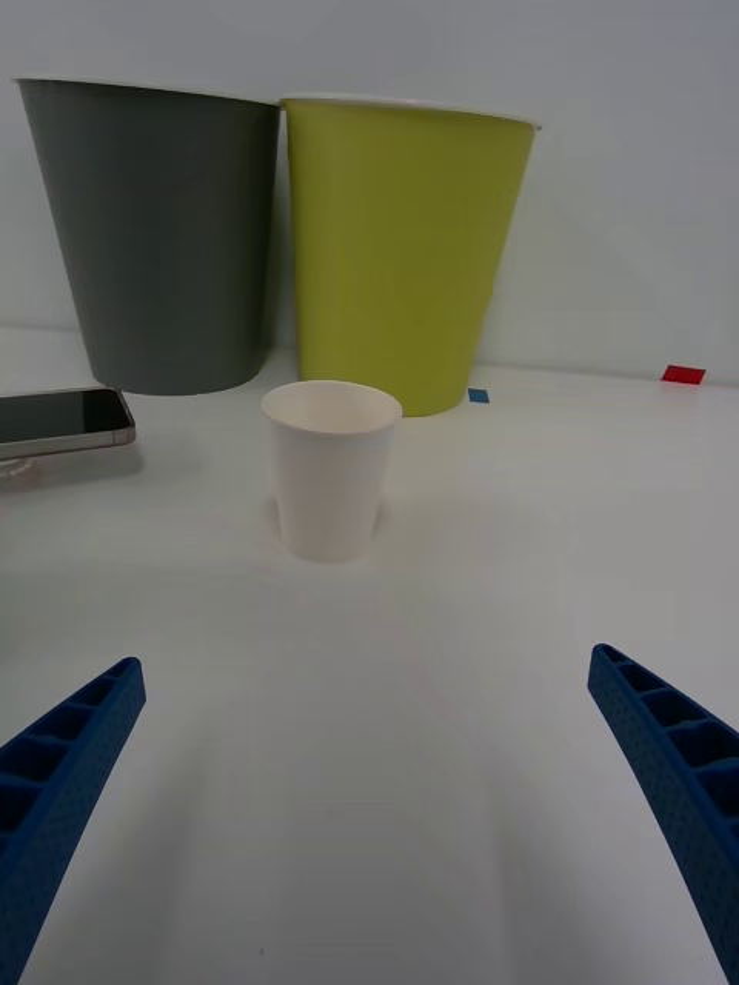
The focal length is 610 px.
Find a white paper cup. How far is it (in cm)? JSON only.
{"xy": [330, 456], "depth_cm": 28.6}
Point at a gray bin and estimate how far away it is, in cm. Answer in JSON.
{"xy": [162, 231], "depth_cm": 45.4}
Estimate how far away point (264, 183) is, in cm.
48.8
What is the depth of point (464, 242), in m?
0.452
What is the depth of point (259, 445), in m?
0.457
